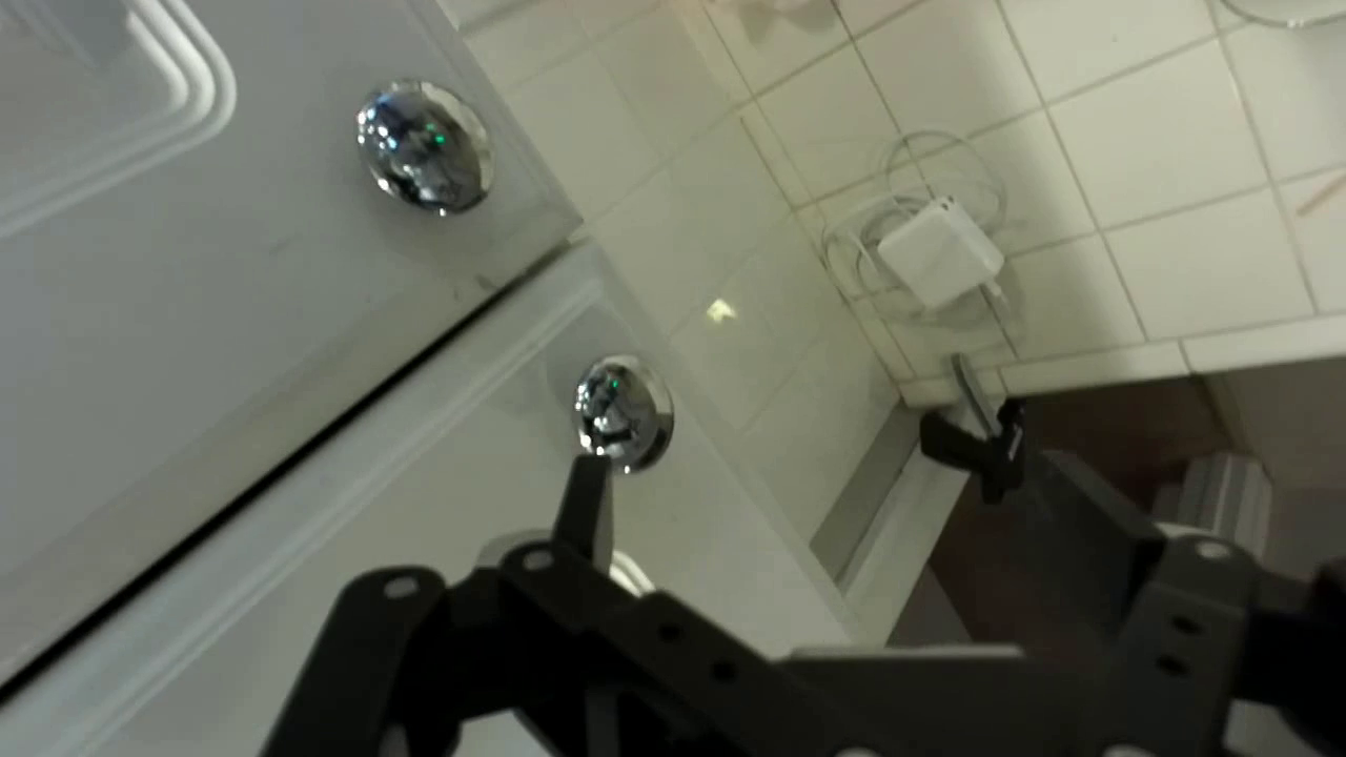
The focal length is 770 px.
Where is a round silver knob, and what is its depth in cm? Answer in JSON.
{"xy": [423, 138], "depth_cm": 17.2}
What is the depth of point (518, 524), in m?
0.19
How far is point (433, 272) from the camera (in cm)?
18.5
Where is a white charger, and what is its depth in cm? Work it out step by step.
Location: (941, 259)
Edge pixels: (905, 288), (977, 224)
Span in the image = sqrt((977 - 905)**2 + (288 - 224)**2) = 96 px
Real span ~ 8.3 cm
Depth = focal length * real span / span in the image = 770 * 8.3 / 96 = 66.6 cm
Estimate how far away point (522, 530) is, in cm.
19.1
